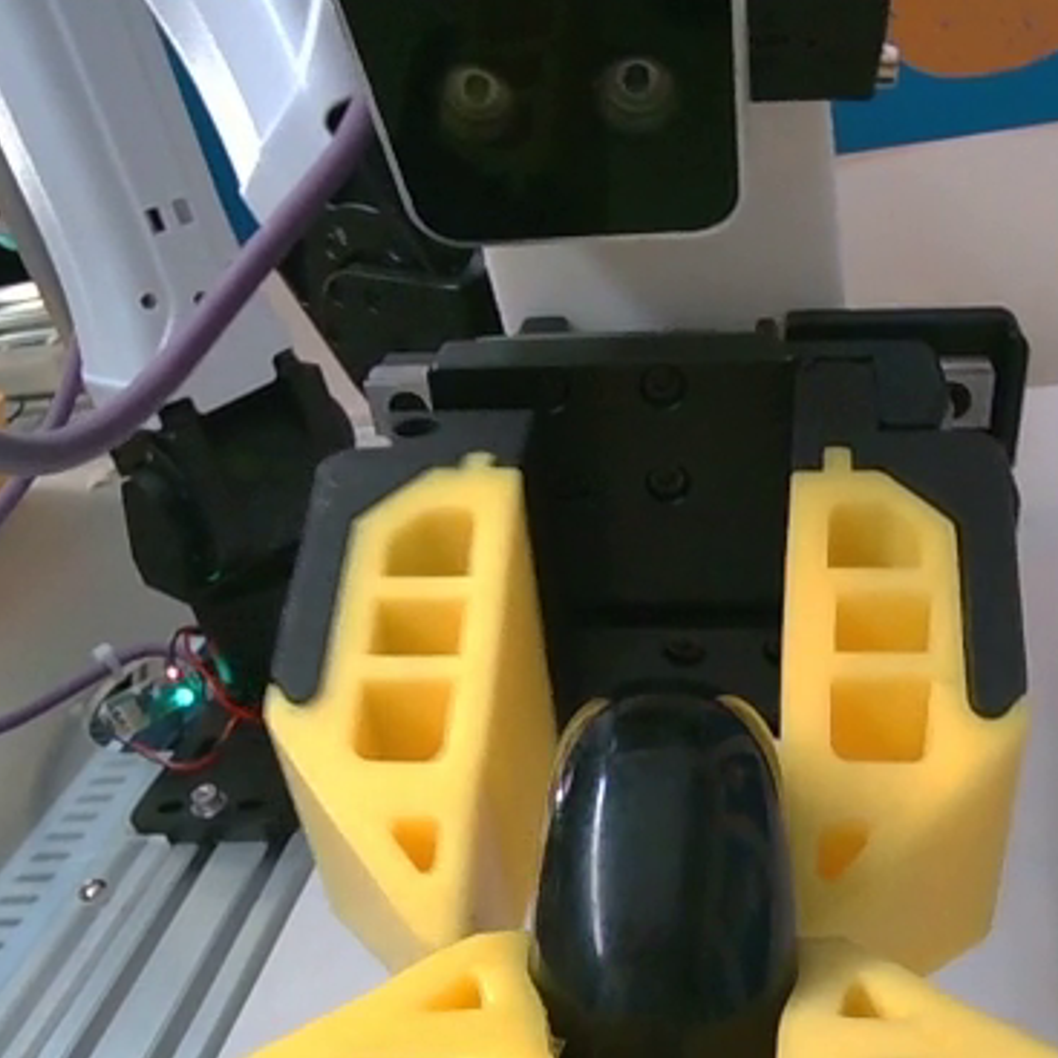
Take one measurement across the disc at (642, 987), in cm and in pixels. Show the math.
Real span ~ 1.8 cm
Edges: (537, 987), (791, 987)
Span in pixels = 791 - 537 = 254 px
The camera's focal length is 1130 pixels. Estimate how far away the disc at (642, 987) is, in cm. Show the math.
Depth = focal length * real span / span in pixels = 1130 * 1.8 / 254 = 8.0 cm
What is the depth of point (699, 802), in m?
0.084
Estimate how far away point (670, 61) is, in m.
0.120
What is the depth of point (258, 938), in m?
0.393
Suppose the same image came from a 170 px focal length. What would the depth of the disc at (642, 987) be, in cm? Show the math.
Depth = focal length * real span / span in pixels = 170 * 1.8 / 254 = 1.2 cm
